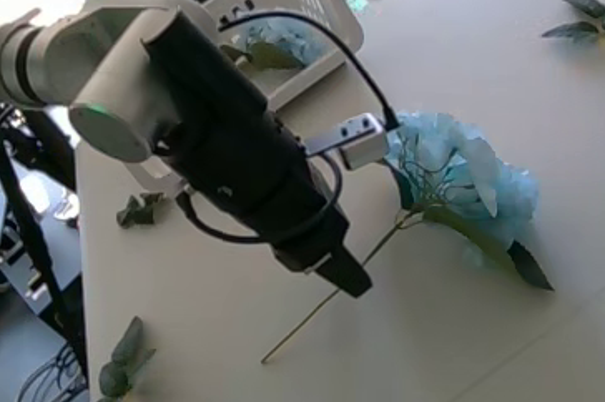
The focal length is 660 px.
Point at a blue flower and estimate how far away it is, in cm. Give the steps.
Location: (426, 161)
Endpoints: (450, 208), (478, 131)
Apparent span = sqrt((478 - 450)^2 + (208 - 131)^2) = 82 px
True span ≈ 7.0 cm
Depth = focal length * true span / apparent span = 660 * 7.0 / 82 = 56.3 cm
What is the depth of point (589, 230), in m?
0.529
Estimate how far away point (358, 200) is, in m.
0.698
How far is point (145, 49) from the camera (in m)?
0.442
